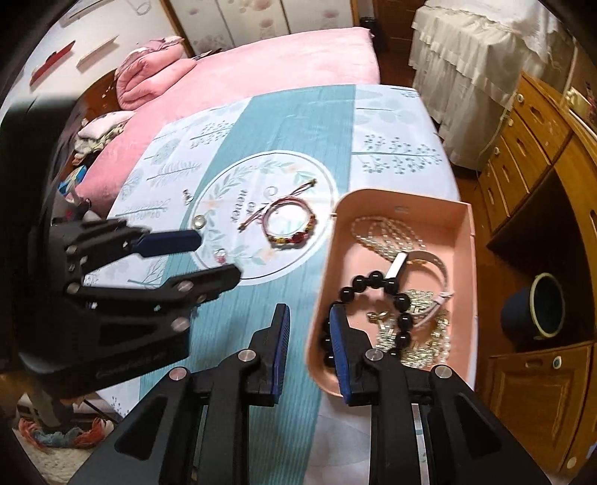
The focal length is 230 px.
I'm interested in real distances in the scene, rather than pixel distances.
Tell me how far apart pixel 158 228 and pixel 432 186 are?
398 millimetres

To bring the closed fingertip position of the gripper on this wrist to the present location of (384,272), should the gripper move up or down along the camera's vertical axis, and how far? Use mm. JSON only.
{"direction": "up", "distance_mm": 21}

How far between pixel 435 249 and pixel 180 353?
236mm

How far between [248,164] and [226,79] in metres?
1.004

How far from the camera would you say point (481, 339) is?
69.1 cm

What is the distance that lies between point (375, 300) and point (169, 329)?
0.175 metres

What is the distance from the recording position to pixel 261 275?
9.43 inches

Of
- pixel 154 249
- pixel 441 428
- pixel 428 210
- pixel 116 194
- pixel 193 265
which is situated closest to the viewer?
pixel 441 428

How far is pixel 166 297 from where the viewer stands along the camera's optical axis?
0.091 metres

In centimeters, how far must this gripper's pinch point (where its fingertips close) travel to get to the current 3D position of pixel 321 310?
4.9

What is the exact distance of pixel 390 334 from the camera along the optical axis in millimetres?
182

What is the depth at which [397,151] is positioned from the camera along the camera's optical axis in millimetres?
279

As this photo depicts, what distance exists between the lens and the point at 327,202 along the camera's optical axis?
0.861 feet

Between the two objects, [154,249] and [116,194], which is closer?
[154,249]

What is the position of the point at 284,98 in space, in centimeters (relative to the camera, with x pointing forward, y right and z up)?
(39.3, -5.0, 33.0)

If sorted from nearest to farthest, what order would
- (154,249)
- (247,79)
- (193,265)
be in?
(154,249), (193,265), (247,79)

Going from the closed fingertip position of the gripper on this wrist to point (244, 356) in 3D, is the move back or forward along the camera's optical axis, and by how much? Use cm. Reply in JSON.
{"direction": "back", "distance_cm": 5.2}

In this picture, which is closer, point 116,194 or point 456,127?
point 116,194

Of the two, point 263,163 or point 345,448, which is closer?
point 345,448

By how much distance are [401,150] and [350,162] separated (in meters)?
0.079

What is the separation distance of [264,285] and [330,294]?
0.244 feet

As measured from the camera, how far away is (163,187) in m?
0.347

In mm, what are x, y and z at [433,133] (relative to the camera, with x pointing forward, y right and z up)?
(285, 199, 195)

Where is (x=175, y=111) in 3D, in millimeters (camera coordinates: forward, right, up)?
(817, -649, 712)

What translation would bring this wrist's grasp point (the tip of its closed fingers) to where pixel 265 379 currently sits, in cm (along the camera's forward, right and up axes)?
(-5.9, -1.6, -0.6)

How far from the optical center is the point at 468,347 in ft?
0.446

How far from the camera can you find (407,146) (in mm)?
281
